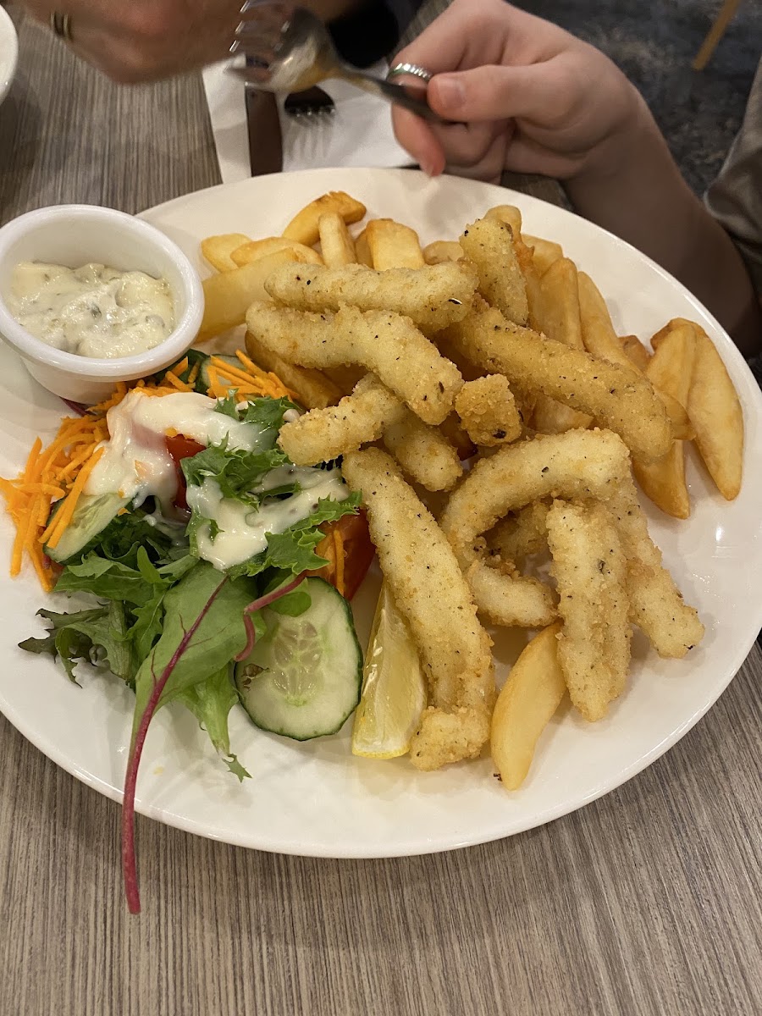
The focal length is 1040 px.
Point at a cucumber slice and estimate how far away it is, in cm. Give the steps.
Position in the image: (305, 667)
Edge pixels: (278, 732), (335, 590)
Span in the image = √((335 − 278)² + (732 − 590)²) = 153 px
Physical span ≈ 5.2 cm
Depth = focal length × physical span ÷ span in the image = 1040 × 5.2 ÷ 153 = 35.3 cm
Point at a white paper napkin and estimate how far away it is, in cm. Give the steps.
Position in the image: (305, 136)
Edge pixels: (212, 122), (406, 152)
Span in the image = √((406 − 212)² + (152 − 122)²) = 196 px
Physical span ≈ 9.7 cm
Depth = focal length × physical span ÷ span in the image = 1040 × 9.7 ÷ 196 = 51.5 cm
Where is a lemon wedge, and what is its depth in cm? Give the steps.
Position in the image: (388, 686)
Edge pixels: (384, 582), (384, 757)
Span in the image = 757 − 582 = 175 px
Physical span ≈ 6.0 cm
Depth = focal length × physical span ÷ span in the image = 1040 × 6.0 ÷ 175 = 35.7 cm
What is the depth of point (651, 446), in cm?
36.4
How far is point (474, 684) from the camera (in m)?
0.35
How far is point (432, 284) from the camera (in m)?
0.36
